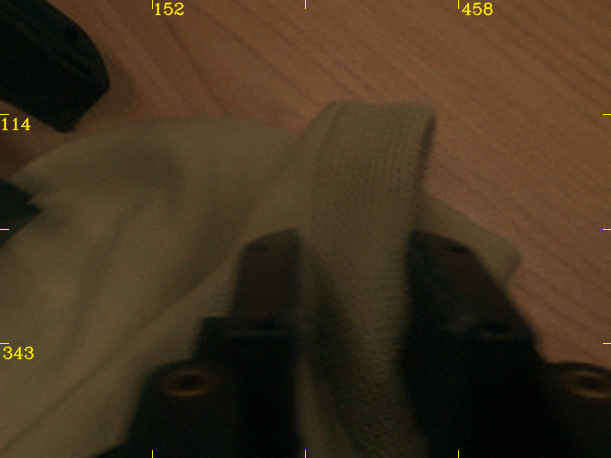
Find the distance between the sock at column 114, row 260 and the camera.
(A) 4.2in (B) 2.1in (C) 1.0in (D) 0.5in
A
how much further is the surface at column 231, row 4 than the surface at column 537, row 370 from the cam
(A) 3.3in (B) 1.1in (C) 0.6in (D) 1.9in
A
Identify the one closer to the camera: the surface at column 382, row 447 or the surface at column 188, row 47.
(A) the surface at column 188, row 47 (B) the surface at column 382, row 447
B
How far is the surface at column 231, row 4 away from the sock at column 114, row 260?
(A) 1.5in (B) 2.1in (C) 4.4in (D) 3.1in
D
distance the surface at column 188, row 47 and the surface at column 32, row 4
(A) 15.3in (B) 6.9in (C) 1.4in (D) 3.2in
C
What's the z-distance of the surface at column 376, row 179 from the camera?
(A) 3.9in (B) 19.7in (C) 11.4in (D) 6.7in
A
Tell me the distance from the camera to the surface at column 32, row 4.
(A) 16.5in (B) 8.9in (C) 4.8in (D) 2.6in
C
